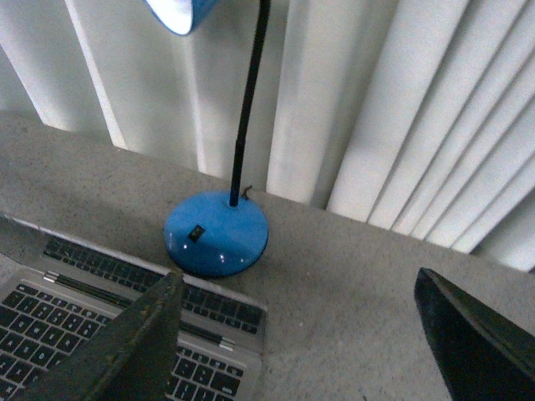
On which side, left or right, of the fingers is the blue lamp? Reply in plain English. Left, as far as I can tell.
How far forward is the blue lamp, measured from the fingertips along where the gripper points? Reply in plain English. Close to 277 mm.
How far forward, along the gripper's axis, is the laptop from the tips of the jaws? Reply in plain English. Approx. 204 mm.
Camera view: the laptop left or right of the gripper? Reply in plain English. Left, no doubt.
